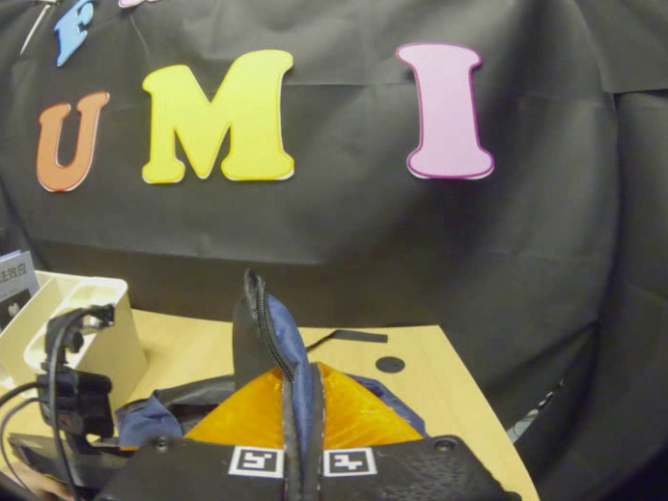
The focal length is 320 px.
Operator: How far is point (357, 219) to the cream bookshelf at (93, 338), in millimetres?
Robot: 494mm
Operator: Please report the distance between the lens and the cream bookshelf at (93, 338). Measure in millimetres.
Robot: 317mm
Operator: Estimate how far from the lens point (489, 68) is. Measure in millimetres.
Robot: 470mm
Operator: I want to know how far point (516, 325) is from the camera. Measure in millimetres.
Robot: 618mm
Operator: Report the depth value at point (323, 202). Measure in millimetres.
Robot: 585mm
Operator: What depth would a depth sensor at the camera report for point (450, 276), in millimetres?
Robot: 626mm
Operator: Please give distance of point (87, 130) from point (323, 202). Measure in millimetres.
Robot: 688mm
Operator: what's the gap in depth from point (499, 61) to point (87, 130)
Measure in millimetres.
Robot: 139mm
